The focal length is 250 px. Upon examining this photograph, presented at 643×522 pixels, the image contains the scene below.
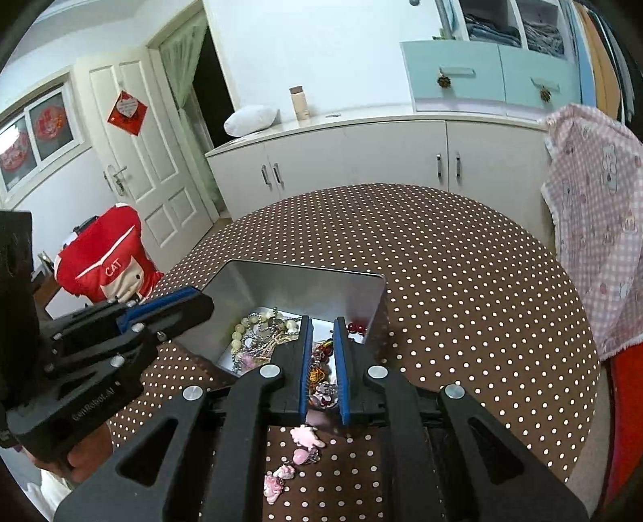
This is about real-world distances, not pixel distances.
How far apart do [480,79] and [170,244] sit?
7.251 ft

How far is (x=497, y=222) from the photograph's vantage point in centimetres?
26.7

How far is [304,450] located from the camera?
127 mm

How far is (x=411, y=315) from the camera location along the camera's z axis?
20.3cm

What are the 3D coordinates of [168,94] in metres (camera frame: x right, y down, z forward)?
(-1.353, -1.481, 1.527)

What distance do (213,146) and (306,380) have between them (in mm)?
2743

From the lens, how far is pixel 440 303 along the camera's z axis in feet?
0.664

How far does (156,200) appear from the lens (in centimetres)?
161.3

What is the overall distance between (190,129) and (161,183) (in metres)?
0.654

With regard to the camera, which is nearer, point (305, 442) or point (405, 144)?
point (305, 442)

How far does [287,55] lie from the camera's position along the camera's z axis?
1.043 meters

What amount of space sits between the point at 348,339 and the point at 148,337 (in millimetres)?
95

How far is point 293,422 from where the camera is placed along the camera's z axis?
65 millimetres

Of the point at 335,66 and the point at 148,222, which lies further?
the point at 148,222

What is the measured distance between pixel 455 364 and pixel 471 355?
0.016 m

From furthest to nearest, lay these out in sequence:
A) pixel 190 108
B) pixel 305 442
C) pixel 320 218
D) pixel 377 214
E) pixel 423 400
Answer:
pixel 190 108 > pixel 320 218 > pixel 377 214 > pixel 305 442 > pixel 423 400

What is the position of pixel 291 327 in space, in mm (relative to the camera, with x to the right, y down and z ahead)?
(-26, 59, 213)

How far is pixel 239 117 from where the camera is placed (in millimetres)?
1198

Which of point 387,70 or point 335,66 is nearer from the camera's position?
point 387,70

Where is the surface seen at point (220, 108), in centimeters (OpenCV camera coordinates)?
(-94.5, -142.9, 187.9)

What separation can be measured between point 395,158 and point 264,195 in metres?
0.652

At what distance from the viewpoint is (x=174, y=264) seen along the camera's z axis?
5.874ft

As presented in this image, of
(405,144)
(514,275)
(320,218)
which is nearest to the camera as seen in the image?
(514,275)
